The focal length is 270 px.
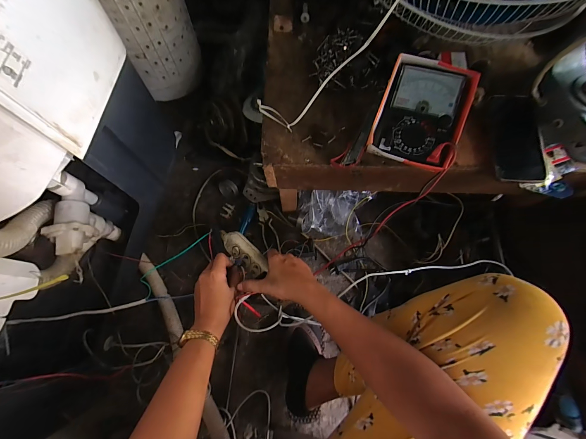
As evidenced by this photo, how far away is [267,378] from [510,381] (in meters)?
0.501

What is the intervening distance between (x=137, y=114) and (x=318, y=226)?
0.495m

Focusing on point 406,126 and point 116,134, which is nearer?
point 406,126

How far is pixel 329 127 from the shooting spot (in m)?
0.484

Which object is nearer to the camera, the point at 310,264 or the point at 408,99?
the point at 408,99

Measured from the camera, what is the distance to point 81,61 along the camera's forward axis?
1.361 feet

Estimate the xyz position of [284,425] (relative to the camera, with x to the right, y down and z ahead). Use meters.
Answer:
(-0.020, 0.463, 0.614)

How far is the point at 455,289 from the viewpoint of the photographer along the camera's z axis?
373mm

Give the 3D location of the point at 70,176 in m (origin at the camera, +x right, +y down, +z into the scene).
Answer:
(-0.425, -0.083, 0.521)

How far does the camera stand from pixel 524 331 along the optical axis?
1.017 feet

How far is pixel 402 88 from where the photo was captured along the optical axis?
0.441 m

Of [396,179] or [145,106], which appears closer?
[396,179]

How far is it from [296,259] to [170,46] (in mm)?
656

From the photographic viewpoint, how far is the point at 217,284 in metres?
0.456

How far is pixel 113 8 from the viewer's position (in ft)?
1.901

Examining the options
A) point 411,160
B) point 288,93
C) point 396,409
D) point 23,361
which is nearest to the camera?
point 396,409

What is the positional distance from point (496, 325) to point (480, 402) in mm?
92

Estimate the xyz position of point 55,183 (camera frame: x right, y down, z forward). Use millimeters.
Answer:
(-420, -63, 483)

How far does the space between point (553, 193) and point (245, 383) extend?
2.360 feet

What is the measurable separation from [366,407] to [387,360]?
0.447 ft

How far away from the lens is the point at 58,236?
0.494 metres

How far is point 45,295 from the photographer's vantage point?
613 mm

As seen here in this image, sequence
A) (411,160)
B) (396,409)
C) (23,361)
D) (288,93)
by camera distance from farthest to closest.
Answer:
1. (23,361)
2. (288,93)
3. (411,160)
4. (396,409)
